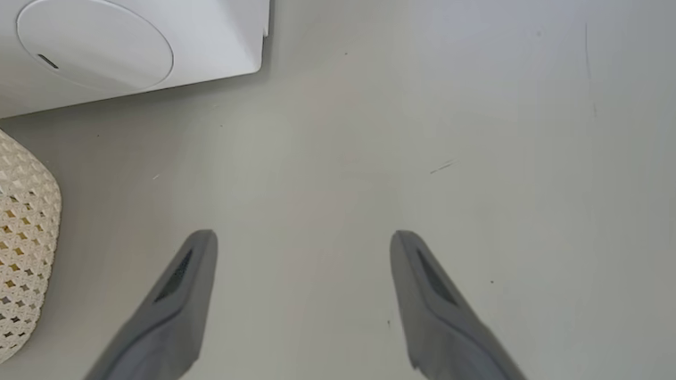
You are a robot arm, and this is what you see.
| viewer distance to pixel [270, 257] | 30.3 centimetres. |
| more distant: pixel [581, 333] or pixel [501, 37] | Pixel [501, 37]. |
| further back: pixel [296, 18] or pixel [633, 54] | Pixel [296, 18]. |
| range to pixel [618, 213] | 27.3 centimetres. |
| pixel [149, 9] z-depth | 26.7 centimetres. |
